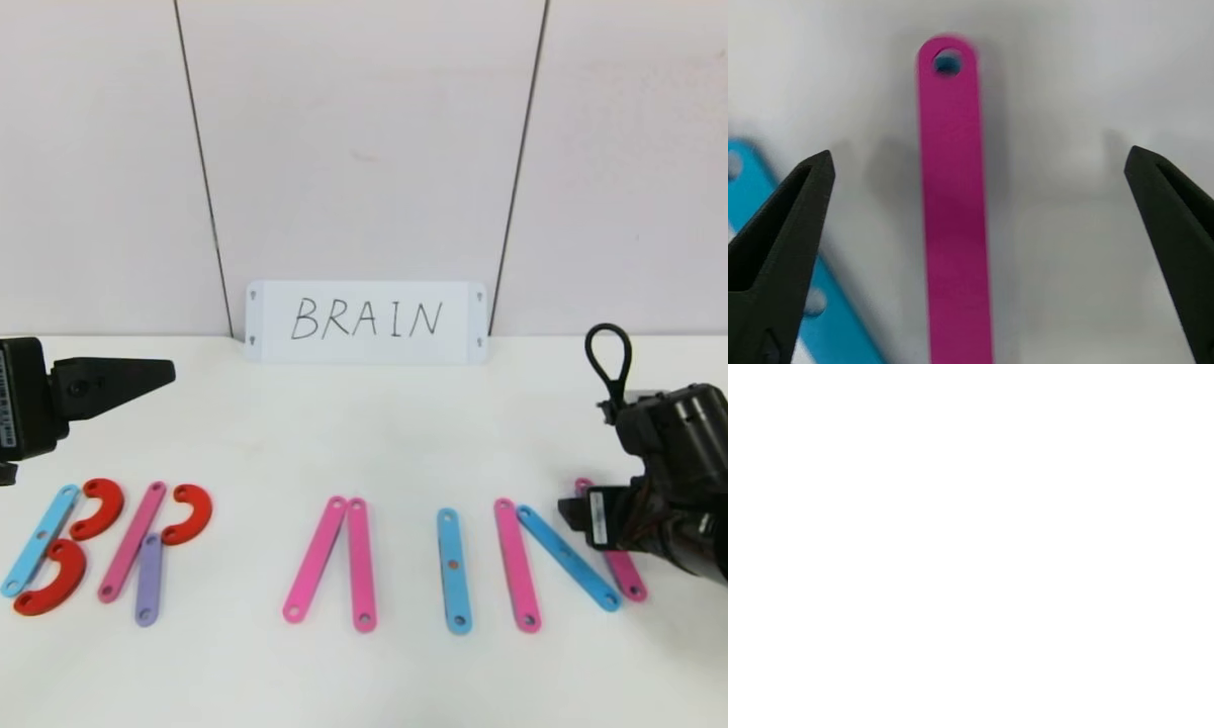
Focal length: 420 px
Operator: How far from the camera would you say the pink strip near x=954, y=227 is?
Options: 428 millimeters | 236 millimeters | 72 millimeters | 130 millimeters
Robot: 130 millimeters
Operator: i need the depth for pixel x=841, y=230
Options: 139 millimeters | 487 millimeters | 321 millimeters | 211 millimeters
Robot: 139 millimeters
Operator: distance from camera to pixel x=1111, y=192?
Options: 150 millimeters | 73 millimeters | 36 millimeters | 307 millimeters
Robot: 150 millimeters
Operator: what depth is pixel x=1023, y=145 at
Options: 148 millimeters | 300 millimeters
Robot: 148 millimeters
Operator: Quick one: depth of pixel x=1045, y=107?
Options: 149 millimeters | 321 millimeters
Robot: 149 millimeters
Operator: Not the pixel distance, the real one: how far is the pink strip near x=954, y=227 from pixel x=1111, y=192?
Options: 58 millimeters | 114 millimeters
Robot: 58 millimeters
Operator: Can you tell how far pixel x=1165, y=119 is from the camera?
Options: 259 millimeters | 154 millimeters | 437 millimeters | 91 millimeters
Robot: 154 millimeters
Operator: What is the depth value of pixel x=1092, y=48?
Options: 1036 millimeters | 152 millimeters | 547 millimeters | 289 millimeters
Robot: 152 millimeters
